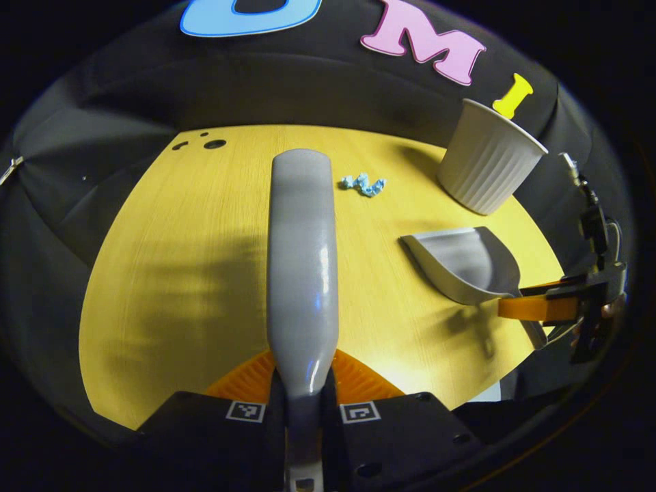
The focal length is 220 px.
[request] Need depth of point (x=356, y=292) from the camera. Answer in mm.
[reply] ~252 mm
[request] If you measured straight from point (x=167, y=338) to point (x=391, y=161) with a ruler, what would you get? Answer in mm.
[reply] ~559 mm
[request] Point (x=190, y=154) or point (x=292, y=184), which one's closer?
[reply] point (x=292, y=184)
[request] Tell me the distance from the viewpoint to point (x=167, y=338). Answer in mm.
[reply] ~168 mm
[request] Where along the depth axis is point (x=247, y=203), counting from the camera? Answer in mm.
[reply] ~308 mm
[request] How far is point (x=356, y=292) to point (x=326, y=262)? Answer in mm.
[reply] ~154 mm
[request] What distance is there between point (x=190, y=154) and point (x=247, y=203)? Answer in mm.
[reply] ~246 mm
